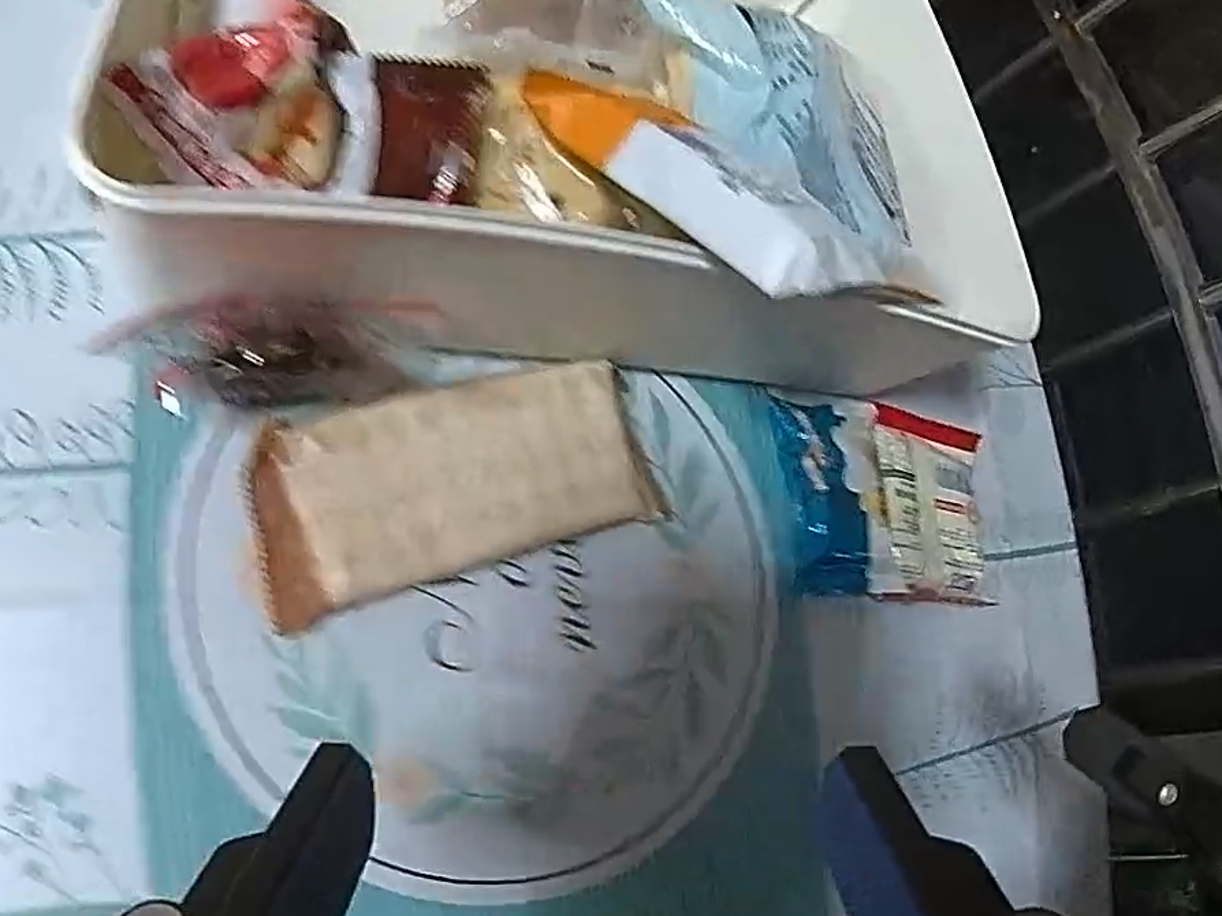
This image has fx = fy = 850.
(1) To blur out the dark blurred wrapper for privacy, which half of the image should I blur, left or right?
Solution: left
(2) If the camera swivels sideways, in which direction, right or left, does the blue packet at (811, 496) get centred before it is lost?
Solution: right
(3) Someone sharing the camera's viewpoint is told to glance toward the blue packet at (811, 496). With 12 o'clock straight ahead, should they glance nearer 3 o'clock or 9 o'clock?
Solution: 3 o'clock
(4) If this photo were converted to a disparity image with closer points shown lighter, which would be lighter, the white-and-red packet at (927, 503) or the dark blurred wrapper?
Solution: the dark blurred wrapper
(5) In the OpenGL convention, where the camera looks down the negative z axis, which object has the more negative z value, the dark blurred wrapper or the white-and-red packet at (927, 503)?
Solution: the white-and-red packet
